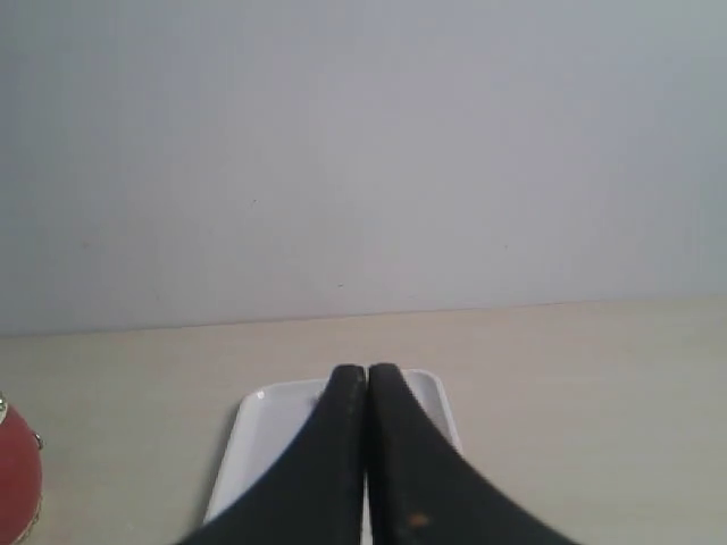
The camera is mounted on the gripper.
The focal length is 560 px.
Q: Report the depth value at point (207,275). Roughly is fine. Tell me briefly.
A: The depth of point (207,275) is 697 mm.
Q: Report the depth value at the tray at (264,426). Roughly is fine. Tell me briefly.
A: The depth of the tray at (264,426) is 508 mm.
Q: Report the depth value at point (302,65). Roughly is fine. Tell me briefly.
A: The depth of point (302,65) is 585 mm.
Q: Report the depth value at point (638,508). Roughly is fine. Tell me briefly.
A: The depth of point (638,508) is 377 mm.
